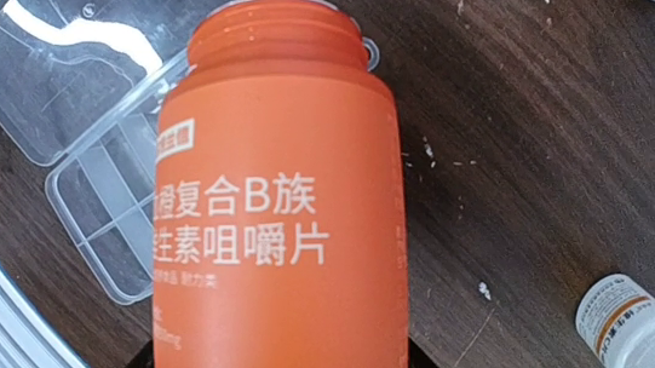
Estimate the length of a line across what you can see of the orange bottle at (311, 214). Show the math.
True span: about 4.5 cm
Edge pixels: (155, 214), (403, 214)
Span in pixels = 403 - 155 = 248 px
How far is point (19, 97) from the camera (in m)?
0.174
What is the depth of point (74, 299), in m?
0.183
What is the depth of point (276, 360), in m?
0.055
